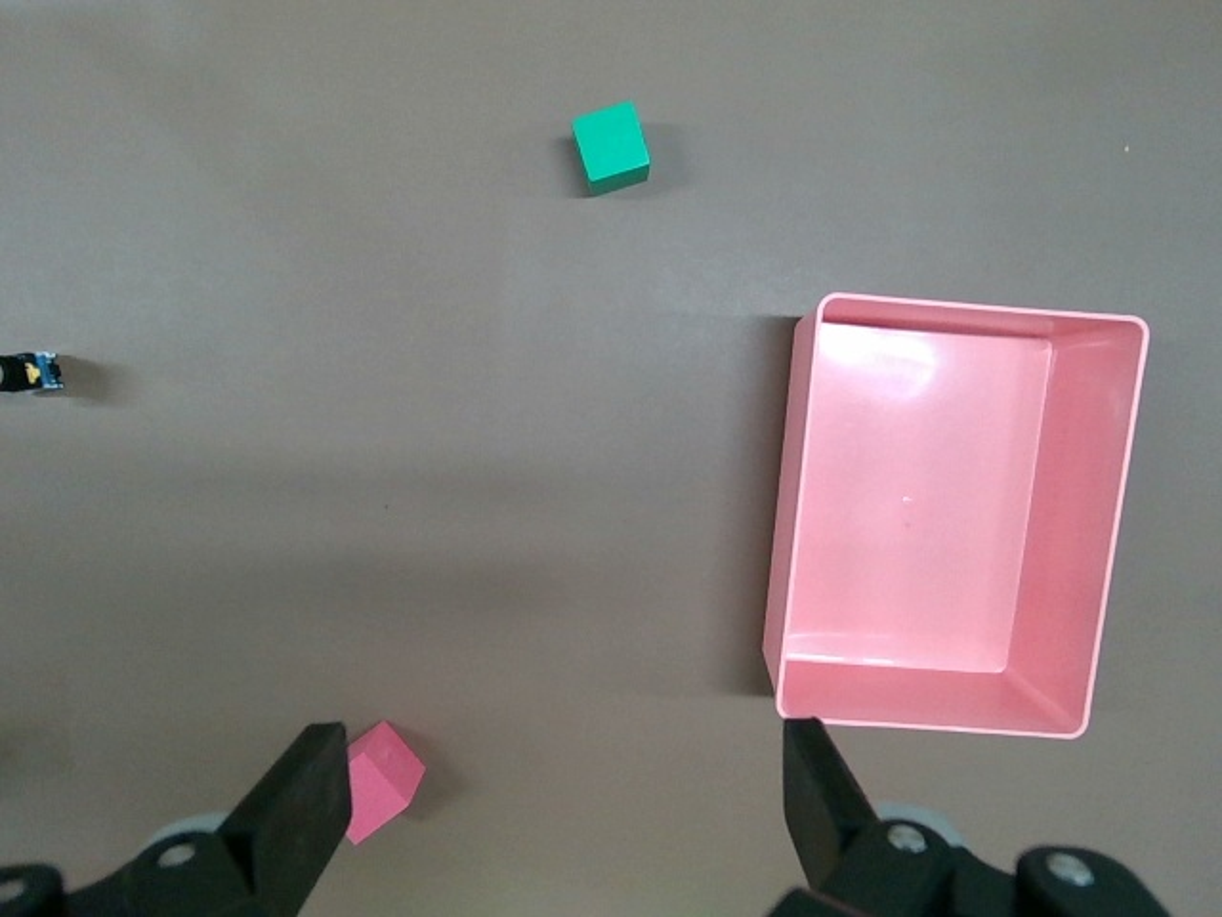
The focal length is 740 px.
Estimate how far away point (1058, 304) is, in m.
0.619
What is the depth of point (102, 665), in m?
0.658
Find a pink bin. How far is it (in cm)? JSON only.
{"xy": [961, 434], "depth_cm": 63.5}
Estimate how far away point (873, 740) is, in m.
0.669
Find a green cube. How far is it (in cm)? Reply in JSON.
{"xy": [608, 134], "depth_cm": 55.3}
